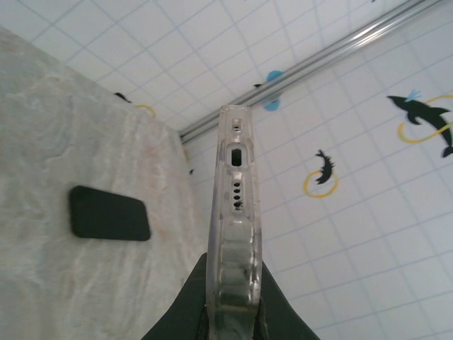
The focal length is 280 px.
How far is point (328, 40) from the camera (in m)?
0.677
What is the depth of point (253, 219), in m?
0.066
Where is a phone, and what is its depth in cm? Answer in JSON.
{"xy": [104, 215], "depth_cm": 40.7}
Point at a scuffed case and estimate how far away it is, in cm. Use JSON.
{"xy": [235, 254], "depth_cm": 6.4}
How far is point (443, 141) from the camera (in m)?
0.577
